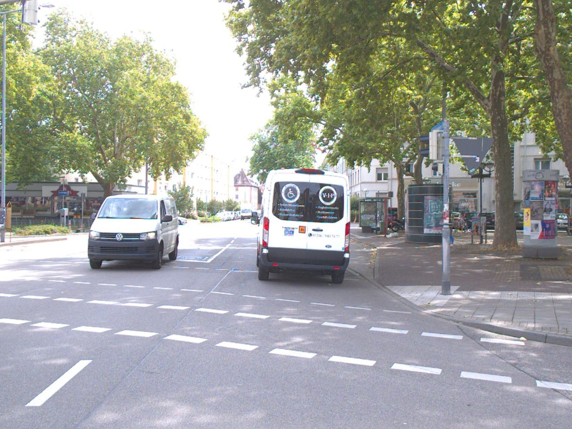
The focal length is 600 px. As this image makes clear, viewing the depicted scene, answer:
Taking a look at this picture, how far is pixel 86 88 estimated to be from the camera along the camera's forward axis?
5074 cm

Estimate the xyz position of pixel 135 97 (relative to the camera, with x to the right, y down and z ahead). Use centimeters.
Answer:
(-1275, -943, 5033)

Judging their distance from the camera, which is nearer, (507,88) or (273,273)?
(273,273)

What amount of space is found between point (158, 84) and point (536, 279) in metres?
44.0

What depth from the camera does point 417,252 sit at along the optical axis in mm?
23520

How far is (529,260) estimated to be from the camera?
63.4 ft

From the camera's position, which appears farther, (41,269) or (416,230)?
(416,230)

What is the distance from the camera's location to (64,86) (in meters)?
56.4

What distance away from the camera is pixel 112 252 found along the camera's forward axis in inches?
605

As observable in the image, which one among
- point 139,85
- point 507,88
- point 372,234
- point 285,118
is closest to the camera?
point 507,88

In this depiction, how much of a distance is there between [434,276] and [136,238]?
25.2ft

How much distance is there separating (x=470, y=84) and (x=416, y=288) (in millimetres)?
13869

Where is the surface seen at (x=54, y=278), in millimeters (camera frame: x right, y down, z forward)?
(-5248, 1382, 13489)

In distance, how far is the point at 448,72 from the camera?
24.7m

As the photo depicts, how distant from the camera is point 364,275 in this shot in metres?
16.2

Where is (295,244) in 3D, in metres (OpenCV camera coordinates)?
(0.20, 0.61, 12.62)

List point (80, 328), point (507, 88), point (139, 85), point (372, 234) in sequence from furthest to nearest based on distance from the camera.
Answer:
1. point (139, 85)
2. point (372, 234)
3. point (507, 88)
4. point (80, 328)

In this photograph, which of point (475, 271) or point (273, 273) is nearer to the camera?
point (273, 273)

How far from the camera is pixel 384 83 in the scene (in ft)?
98.6

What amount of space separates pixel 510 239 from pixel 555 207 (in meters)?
3.85

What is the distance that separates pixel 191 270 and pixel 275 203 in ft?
13.6

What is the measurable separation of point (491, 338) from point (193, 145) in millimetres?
49183

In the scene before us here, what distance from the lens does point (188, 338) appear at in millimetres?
7192
